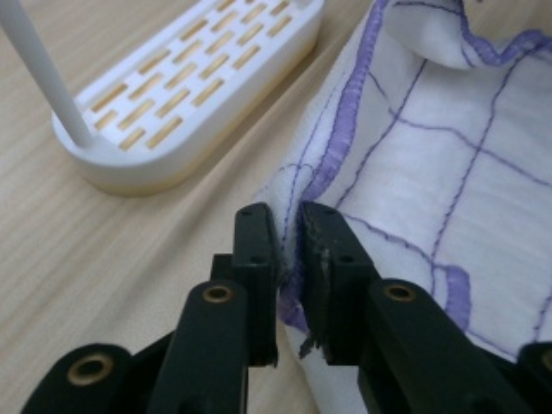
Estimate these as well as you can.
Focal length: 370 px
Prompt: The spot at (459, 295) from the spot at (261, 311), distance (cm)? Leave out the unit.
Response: 10

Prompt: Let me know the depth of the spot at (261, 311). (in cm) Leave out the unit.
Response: 8

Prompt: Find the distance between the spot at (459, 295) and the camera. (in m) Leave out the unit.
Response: 0.15

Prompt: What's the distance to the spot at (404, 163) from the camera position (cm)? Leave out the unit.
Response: 18

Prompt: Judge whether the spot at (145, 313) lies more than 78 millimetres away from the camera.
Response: Yes

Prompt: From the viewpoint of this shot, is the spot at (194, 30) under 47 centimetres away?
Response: Yes

